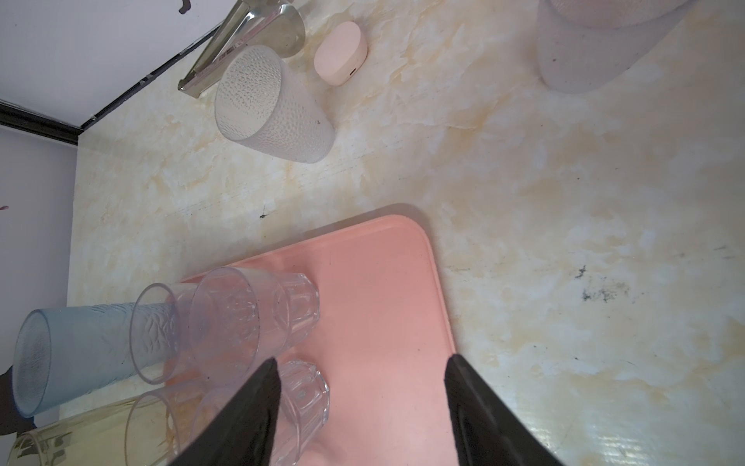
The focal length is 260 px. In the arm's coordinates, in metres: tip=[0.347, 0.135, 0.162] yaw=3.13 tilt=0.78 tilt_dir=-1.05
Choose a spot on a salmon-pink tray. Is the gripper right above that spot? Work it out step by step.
Salmon-pink tray: at (378, 345)
Where the gripper would land: (436, 313)
Error right in the picture: about -0.054 m
Error up in the picture: about -0.030 m
Picture right, in the arm's axes = (cos(yaw), sin(yaw)) = (cos(3.13), sin(3.13)) = (-1.000, 0.012)
Picture up, in the arm's axes = (-sin(yaw), cos(yaw)) = (-0.012, -1.000)
Move = error right * picture right + error up * picture up = -0.054 * (-1.000, 0.012) + (-0.030) * (-0.012, -1.000) = (0.054, 0.029) m
Goal = tip + move = (0.347, 0.135) + (0.054, 0.029) = (0.401, 0.164) m
Length of the move = sqrt(0.054^2 + 0.029^2) = 0.061 m
Lined up (within 0.02 m)? 0.061 >= 0.02, so no
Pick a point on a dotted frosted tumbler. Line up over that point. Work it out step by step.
Dotted frosted tumbler: at (283, 117)
Where the gripper would land: (436, 313)
Error right in the picture: about -0.094 m
Error up in the picture: about 0.147 m
Picture right, in the arm's axes = (cos(yaw), sin(yaw)) = (cos(3.13), sin(3.13)) = (-1.000, 0.012)
Picture up, in the arm's axes = (-sin(yaw), cos(yaw)) = (-0.012, -1.000)
Move = error right * picture right + error up * picture up = -0.094 * (-1.000, 0.012) + 0.147 * (-0.012, -1.000) = (0.092, -0.148) m
Goal = tip + move = (0.347, 0.135) + (0.092, -0.148) = (0.439, -0.013) m
Length of the move = sqrt(0.092^2 + (-0.148)^2) = 0.174 m
Lined up before the move (within 0.02 m)? 0.174 >= 0.02, so no
